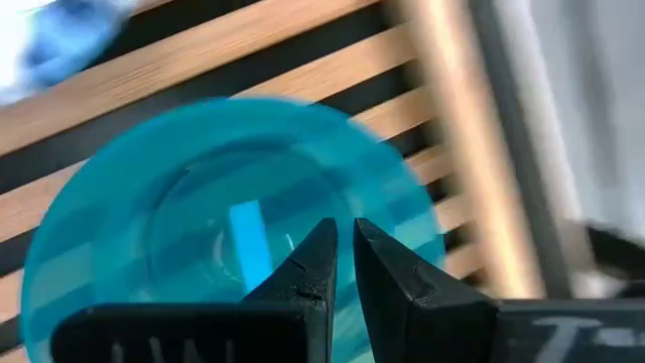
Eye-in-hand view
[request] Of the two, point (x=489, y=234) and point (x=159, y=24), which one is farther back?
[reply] Point (x=489, y=234)
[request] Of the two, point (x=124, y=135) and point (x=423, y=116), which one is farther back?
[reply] Point (x=423, y=116)
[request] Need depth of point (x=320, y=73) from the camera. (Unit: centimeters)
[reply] 13.6 centimeters
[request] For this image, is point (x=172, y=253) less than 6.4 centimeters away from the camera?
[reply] No
